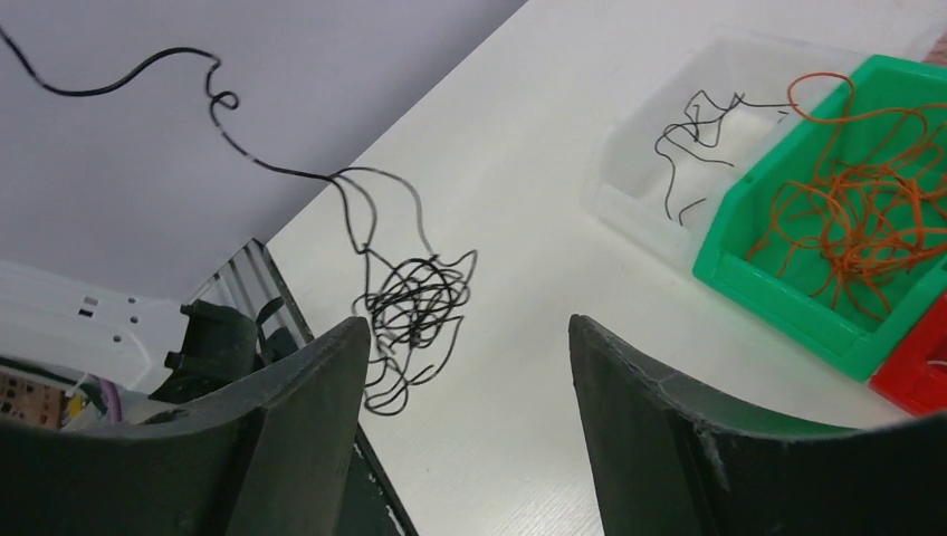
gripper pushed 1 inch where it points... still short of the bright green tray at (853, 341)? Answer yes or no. yes
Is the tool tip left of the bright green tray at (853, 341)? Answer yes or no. yes
